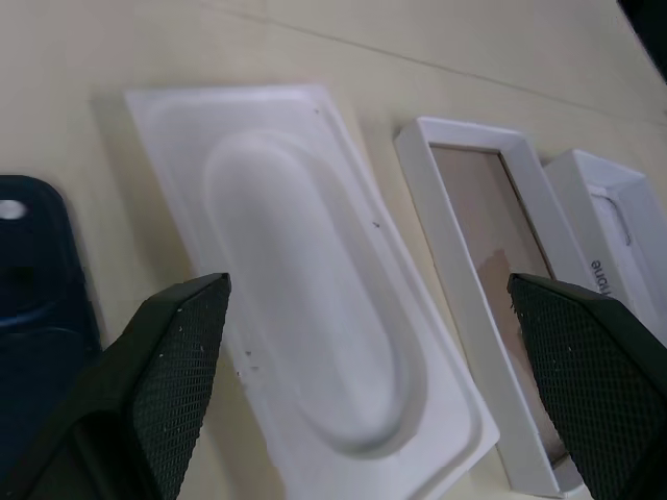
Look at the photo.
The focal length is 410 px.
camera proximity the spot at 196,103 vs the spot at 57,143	spot at 57,143
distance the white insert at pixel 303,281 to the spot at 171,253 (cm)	5.0
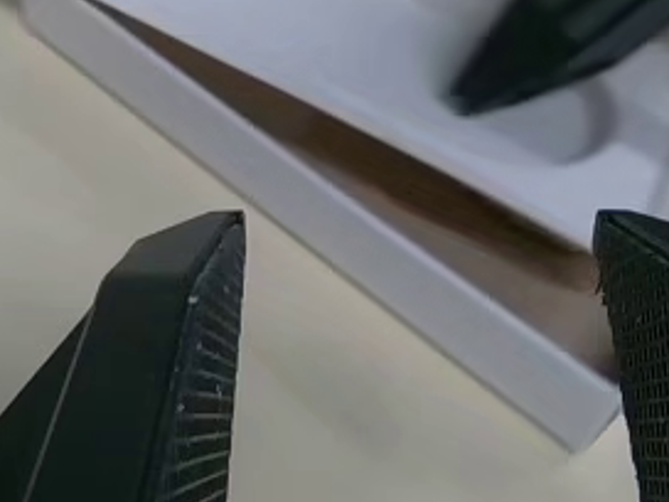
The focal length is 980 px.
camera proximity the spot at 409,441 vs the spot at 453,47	spot at 409,441
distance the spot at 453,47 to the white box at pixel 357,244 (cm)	6.6
